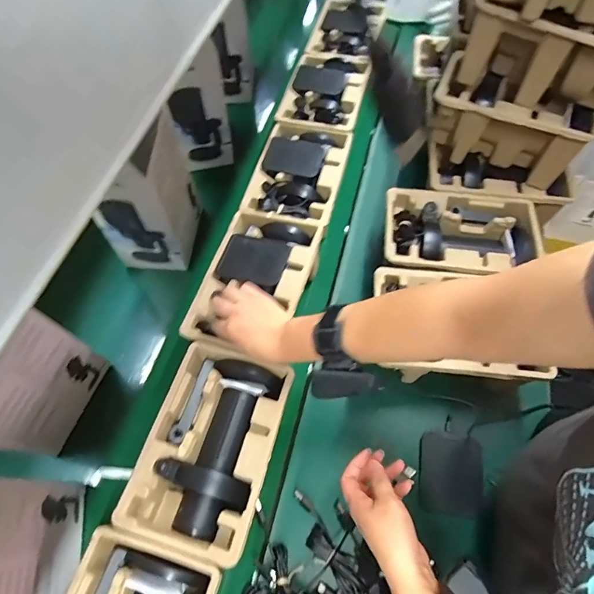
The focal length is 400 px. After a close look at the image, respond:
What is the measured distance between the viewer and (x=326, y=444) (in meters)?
0.562

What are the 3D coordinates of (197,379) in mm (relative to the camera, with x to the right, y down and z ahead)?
(-134, 112, 539)

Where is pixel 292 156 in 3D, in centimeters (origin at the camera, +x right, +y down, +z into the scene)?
(-0.8, -24.6, 70.0)

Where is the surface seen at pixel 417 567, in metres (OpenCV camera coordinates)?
(0.108, 0.243, 0.359)

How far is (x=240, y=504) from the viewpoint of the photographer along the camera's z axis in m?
0.466

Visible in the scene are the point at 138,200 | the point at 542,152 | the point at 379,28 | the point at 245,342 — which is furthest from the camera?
the point at 379,28

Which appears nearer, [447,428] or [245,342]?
[245,342]

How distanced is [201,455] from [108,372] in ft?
0.803

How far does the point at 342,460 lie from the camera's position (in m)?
0.555

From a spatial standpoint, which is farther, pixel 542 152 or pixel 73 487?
pixel 542 152

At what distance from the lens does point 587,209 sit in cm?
155.6

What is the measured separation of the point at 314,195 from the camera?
2.178 ft

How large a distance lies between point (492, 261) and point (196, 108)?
1.892 ft

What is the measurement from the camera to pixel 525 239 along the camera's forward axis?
1.958ft

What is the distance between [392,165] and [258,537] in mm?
711

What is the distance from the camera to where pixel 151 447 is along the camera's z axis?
1.566ft

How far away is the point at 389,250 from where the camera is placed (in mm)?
604

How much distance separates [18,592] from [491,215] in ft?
2.503

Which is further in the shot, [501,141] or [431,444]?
[501,141]

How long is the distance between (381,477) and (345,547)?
15.2 centimetres

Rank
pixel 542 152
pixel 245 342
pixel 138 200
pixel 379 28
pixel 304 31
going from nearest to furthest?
pixel 245 342, pixel 138 200, pixel 542 152, pixel 379 28, pixel 304 31

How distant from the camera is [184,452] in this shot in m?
0.477

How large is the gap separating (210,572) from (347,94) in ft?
2.654
